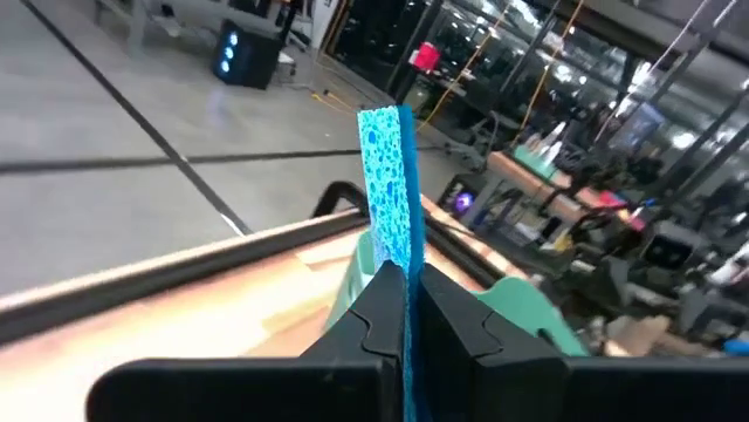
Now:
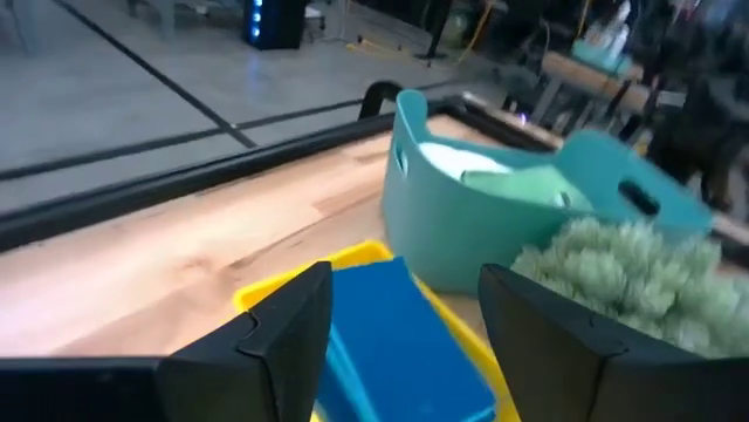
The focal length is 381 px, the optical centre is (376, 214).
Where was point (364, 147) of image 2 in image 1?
[317, 251]
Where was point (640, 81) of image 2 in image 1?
[567, 190]
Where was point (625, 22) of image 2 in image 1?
[559, 138]
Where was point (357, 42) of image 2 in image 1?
[323, 94]
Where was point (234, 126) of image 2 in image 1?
[184, 158]
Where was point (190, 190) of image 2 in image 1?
[141, 294]
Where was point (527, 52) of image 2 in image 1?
[476, 134]
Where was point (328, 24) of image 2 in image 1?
[298, 71]
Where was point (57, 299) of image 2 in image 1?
out of view
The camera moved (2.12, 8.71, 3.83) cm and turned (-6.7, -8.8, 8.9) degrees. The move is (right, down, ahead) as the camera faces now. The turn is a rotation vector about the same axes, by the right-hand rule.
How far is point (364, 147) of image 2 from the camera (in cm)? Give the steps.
In image 1: (317, 251)
Lens distortion: small
Corrected for the turn = (317, 251) rotated by (6.7, 8.8, -8.9) degrees = (379, 210)
Parallax in y = 210 − 147 = 63 px
Pixels from centre = 210 − 214 = -4 px
Depth = (focal length × move down − pixels from centre × move ahead) ÷ parallax = (381 × 8.71 − (-4) × 3.83) ÷ 63 = (3318.51 − (-15.32)) ÷ 63 = 3333.83 ÷ 63 = 52.9 cm
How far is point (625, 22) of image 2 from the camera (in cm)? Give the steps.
In image 1: (559, 138)
Lens distortion: small
Corrected for the turn = (559, 138) rotated by (6.7, 8.8, -8.9) degrees = (626, 45)
Parallax in y = 45 − 22 = 23 px
Pixels from centre = 45 − 214 = -169 px
Depth = (focal length × move down − pixels from centre × move ahead) ÷ parallax = (381 × 8.71 − (-169) × 3.83) ÷ 23 = (3318.51 − (-647.27)) ÷ 23 = 3965.78 ÷ 23 = 172.4 cm
